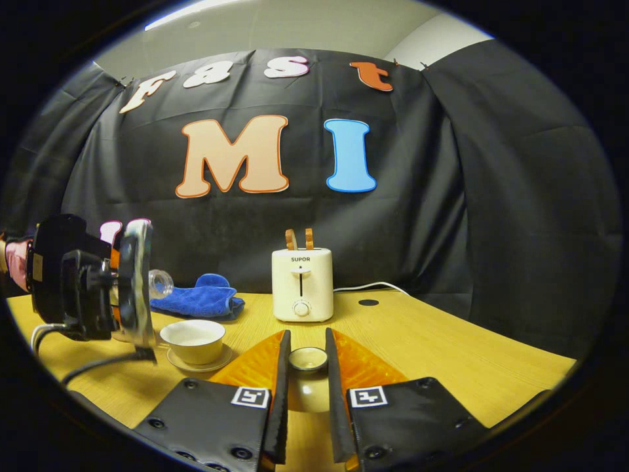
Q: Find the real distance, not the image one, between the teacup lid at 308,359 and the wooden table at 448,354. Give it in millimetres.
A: Approx. 243 millimetres.
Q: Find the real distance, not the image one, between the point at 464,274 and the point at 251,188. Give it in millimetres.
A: Approx. 765 millimetres.
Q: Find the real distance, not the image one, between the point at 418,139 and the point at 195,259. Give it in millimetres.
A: Approx. 927 millimetres.
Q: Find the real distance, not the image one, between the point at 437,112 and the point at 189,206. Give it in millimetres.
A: Approx. 1046 millimetres.
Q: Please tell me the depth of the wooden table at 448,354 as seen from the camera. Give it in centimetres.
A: Approx. 20.9 centimetres.
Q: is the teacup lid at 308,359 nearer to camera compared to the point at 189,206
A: Yes.
